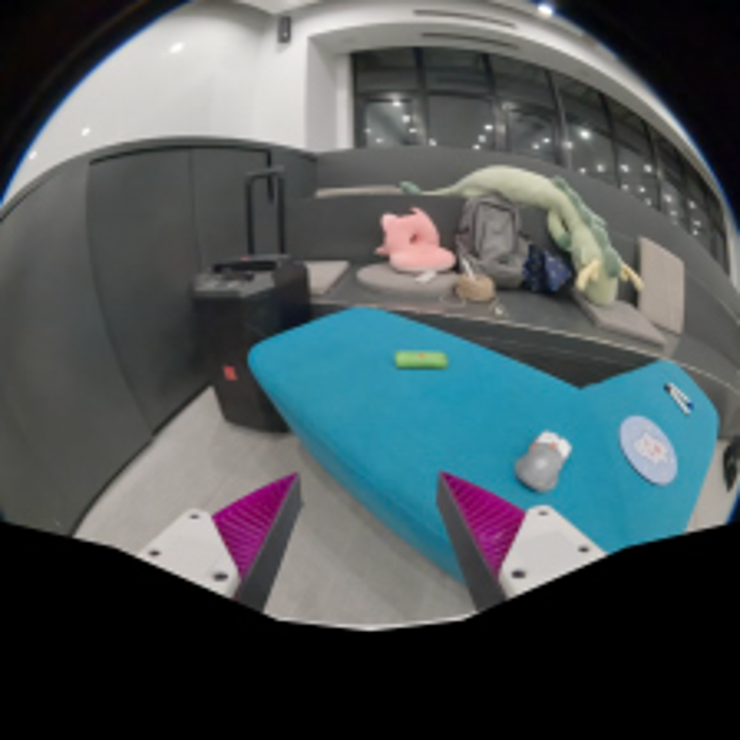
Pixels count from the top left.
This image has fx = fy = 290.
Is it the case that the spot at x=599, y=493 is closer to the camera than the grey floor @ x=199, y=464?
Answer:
yep
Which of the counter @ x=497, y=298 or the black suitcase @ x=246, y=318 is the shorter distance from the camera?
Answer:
black suitcase
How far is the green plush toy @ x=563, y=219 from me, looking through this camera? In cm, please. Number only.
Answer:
97.8
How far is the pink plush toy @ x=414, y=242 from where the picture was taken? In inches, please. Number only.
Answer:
49.7
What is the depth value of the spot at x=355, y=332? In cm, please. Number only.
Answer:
78.3
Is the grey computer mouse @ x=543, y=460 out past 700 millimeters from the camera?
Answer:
nope
